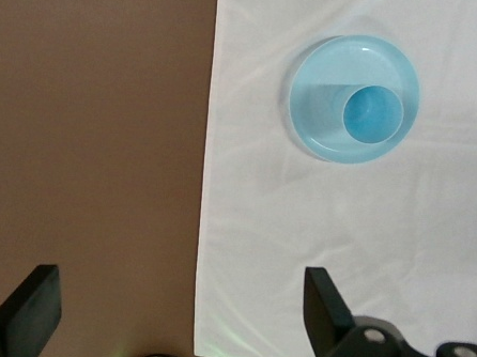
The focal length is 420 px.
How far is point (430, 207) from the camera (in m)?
0.629
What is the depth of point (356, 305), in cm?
66.7
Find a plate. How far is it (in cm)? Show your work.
Pixel: (355, 59)
Edges: (289, 99), (418, 99)
Size in the image = 418 - 289 = 129 px
True size ≈ 18.6 cm
Distance = focal length × true size / size in the image = 420 × 18.6 / 129 = 60.6 cm
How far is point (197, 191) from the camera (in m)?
0.634
